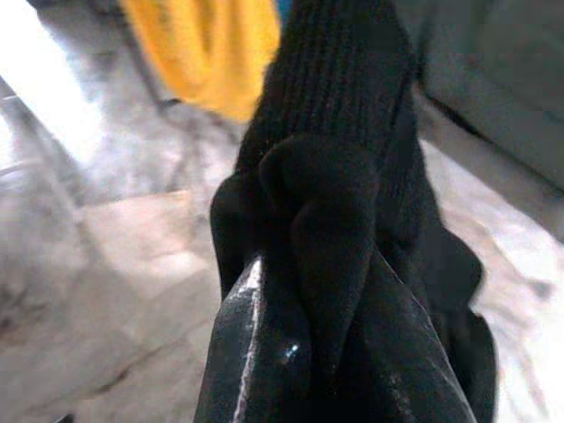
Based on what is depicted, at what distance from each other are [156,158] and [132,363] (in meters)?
0.567

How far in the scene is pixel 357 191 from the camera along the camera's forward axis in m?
0.060

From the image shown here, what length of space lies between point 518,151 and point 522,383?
55.4cm

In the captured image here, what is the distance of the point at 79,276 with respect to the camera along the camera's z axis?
86.4 cm

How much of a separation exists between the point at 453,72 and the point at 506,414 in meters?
0.819

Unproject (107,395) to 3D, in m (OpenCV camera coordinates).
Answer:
(-0.368, 0.389, 0.764)

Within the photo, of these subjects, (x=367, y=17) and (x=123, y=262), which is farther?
(x=123, y=262)

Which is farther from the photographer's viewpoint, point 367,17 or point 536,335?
point 536,335

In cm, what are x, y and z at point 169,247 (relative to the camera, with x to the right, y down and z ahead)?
(-27.8, 8.9, 89.4)

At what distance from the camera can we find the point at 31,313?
831mm

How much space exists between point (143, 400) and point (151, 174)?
57.9 cm

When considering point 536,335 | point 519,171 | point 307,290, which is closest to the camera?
point 307,290

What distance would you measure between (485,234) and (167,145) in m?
0.907

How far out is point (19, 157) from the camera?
109.1 centimetres

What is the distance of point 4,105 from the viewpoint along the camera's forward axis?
1.080 metres

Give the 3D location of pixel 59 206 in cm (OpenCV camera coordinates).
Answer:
(-60.0, -1.4, 97.7)

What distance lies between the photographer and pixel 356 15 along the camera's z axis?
0.075m

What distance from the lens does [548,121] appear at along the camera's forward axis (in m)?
0.813

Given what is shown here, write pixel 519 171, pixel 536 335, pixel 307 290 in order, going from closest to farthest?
pixel 307 290, pixel 536 335, pixel 519 171

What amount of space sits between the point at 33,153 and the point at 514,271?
134.7 cm

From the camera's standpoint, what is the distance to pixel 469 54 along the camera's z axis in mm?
898

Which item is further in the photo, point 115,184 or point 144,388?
point 115,184

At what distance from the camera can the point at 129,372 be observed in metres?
0.775
